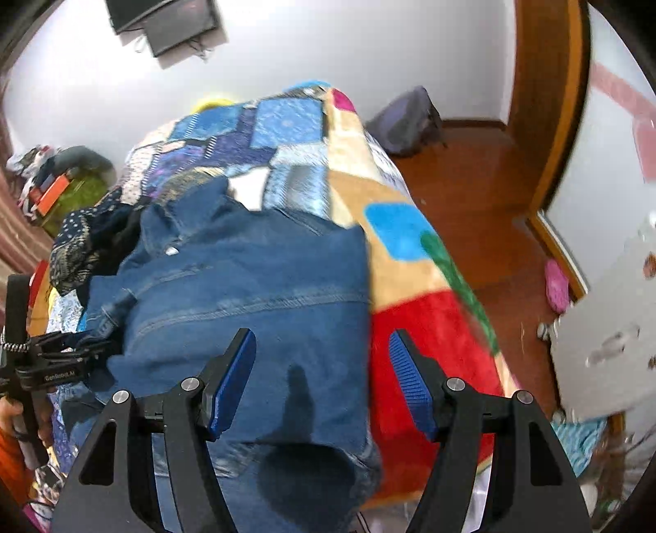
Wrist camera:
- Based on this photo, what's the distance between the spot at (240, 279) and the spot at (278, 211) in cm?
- 9.7 cm
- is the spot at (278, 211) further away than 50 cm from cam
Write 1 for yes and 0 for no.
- 0
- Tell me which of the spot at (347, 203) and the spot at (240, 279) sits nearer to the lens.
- the spot at (240, 279)
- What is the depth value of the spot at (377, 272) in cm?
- 24.0 cm
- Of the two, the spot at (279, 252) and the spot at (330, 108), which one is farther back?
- the spot at (330, 108)
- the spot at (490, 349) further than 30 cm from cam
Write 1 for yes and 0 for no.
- 0
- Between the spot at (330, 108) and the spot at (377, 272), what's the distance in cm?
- 63.5 cm
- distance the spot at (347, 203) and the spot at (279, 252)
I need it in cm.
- 11.7 cm
